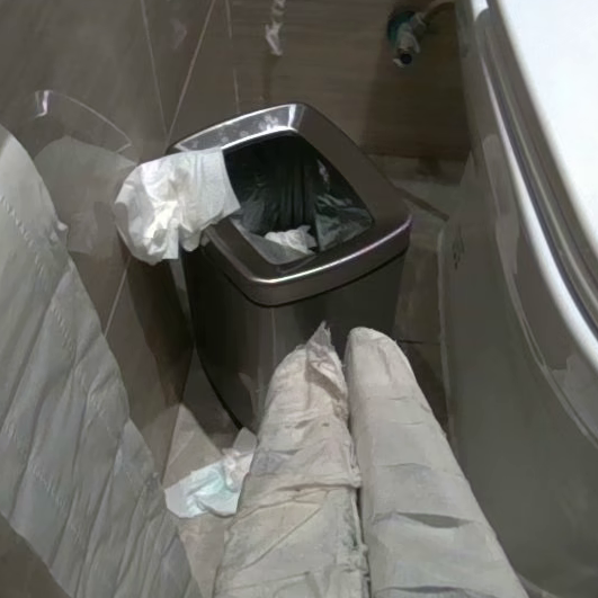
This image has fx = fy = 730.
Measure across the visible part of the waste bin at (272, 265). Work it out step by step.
True span ≈ 22.5 cm
Edges: (185, 279), (408, 244)
Apparent span = sqrt((408 - 185)^2 + (279 - 244)^2) = 226 px
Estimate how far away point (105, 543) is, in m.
0.36
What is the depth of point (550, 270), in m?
0.46
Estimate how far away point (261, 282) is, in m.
0.65
